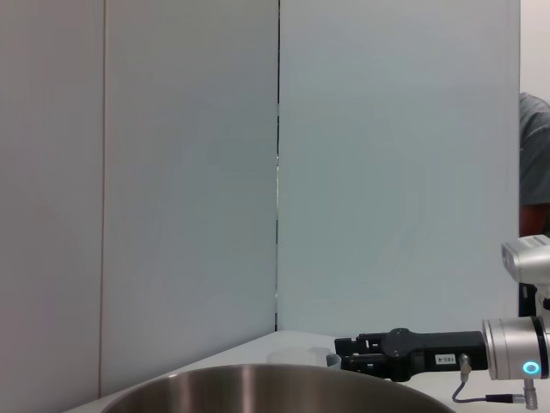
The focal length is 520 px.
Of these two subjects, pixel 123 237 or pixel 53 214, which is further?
pixel 123 237

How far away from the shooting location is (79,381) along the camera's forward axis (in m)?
0.585

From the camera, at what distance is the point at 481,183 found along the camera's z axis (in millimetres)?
776

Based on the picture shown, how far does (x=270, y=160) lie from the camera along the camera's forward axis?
0.907m

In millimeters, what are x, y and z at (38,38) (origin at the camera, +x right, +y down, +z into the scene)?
(-233, -172, 533)

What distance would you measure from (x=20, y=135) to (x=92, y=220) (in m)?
0.122

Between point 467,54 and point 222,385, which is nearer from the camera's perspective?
point 222,385

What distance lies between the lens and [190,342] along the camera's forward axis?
2.430 feet

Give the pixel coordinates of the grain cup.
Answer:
[301, 356]

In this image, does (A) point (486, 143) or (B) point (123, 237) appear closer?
(B) point (123, 237)

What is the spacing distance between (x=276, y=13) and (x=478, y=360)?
2.196ft

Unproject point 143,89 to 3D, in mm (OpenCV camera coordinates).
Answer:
(-156, -149, 656)

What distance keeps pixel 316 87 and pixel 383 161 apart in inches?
6.83

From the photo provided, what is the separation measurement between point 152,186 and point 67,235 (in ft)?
0.450

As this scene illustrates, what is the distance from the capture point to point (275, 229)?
928mm

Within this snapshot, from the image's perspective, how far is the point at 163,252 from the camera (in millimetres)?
692

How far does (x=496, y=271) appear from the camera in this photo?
2.530 feet

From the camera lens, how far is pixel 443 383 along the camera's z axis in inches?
25.92
